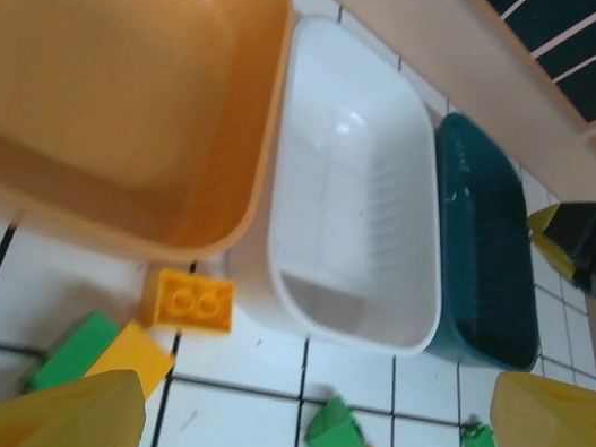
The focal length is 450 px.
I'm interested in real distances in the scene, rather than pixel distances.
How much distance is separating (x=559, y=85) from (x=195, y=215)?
496 millimetres

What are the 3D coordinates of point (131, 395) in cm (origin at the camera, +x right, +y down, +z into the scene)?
(-3.3, 3.4, 9.0)

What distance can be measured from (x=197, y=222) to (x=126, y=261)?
0.155 ft

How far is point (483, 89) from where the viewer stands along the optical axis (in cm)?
56.5

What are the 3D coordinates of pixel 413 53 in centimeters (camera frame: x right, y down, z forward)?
(13.7, -20.1, 52.8)

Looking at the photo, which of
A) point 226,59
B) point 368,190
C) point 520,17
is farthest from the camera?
point 520,17

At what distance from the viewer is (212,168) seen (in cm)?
30.2

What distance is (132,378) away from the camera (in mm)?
90

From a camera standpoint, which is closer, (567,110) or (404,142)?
(404,142)

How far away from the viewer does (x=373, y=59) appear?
37.7cm

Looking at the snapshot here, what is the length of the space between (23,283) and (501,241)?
45.7cm

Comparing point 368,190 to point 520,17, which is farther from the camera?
point 520,17

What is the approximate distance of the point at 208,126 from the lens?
0.319 m

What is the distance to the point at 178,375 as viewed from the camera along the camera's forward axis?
0.261 metres

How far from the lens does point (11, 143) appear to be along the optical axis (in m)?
0.235

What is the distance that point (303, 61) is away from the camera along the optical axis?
371 millimetres

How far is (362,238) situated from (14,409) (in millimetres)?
339

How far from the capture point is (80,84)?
0.268 meters

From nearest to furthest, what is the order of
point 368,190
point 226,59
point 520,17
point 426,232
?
point 226,59, point 426,232, point 368,190, point 520,17

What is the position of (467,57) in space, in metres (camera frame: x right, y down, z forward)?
(0.200, -0.196, 0.523)

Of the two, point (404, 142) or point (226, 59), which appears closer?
point (226, 59)

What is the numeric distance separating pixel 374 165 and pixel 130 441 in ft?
1.209

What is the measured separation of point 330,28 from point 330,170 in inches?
4.48
